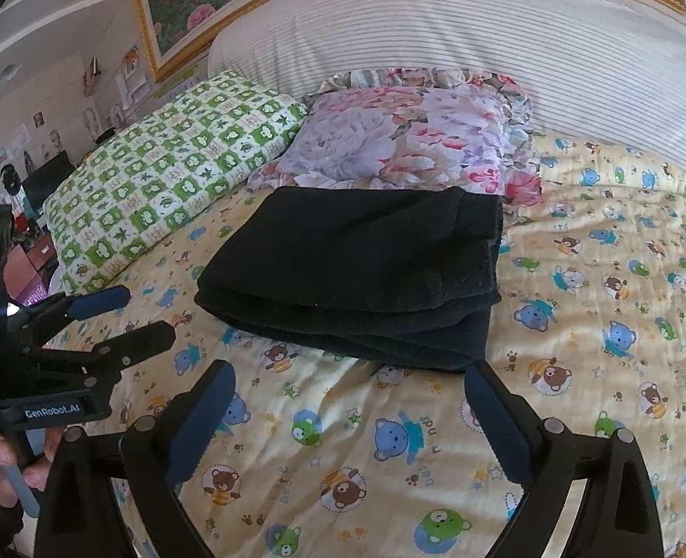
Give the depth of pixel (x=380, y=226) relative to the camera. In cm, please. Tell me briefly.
Roughly 21.4 centimetres.
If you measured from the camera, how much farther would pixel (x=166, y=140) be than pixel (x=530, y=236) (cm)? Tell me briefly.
It's 20.7 centimetres farther away.
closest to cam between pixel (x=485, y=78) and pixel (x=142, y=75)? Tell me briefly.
Closer: pixel (x=485, y=78)
